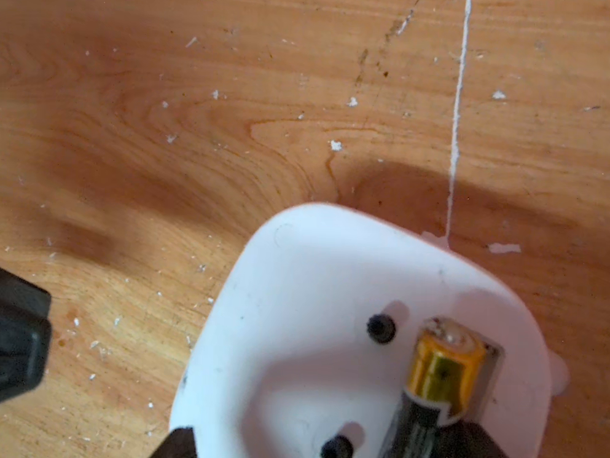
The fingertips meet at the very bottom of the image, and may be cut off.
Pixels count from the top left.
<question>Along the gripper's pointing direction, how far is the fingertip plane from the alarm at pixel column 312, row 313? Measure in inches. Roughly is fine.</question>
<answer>The alarm at pixel column 312, row 313 is 1 in ahead.</answer>
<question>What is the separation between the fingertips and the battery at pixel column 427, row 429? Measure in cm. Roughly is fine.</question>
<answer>I'd put it at 2 cm.</answer>
